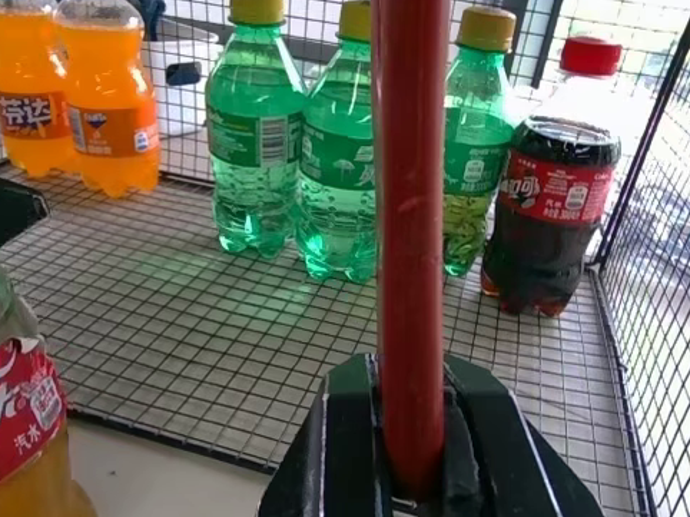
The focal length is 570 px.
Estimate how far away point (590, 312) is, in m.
0.364
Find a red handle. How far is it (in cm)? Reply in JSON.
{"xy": [410, 3], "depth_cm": 6.0}
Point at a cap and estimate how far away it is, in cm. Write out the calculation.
Position in the image: (486, 29)
Edge pixels: (461, 22), (513, 34)
Size in the image = sqrt((513 - 461)^2 + (34 - 22)^2) = 53 px
Physical size ≈ 2.9 cm
Distance from the camera = focal length * physical size / size in the image = 570 * 2.9 / 53 = 31.2 cm
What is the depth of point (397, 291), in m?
0.066
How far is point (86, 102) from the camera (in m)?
0.383
